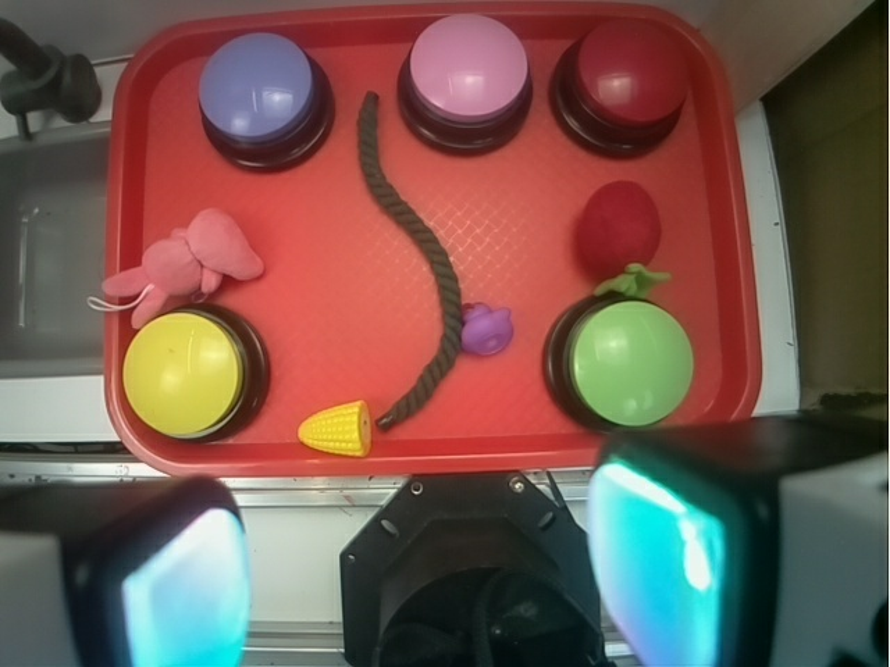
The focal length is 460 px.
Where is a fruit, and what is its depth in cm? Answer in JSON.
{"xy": [618, 228], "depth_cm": 25.8}
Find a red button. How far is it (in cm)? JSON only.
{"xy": [629, 72], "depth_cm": 26.6}
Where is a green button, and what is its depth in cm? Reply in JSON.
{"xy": [629, 359], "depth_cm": 25.3}
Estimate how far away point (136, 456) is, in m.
0.28
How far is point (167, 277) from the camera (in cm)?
25.9
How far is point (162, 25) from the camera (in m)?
0.29
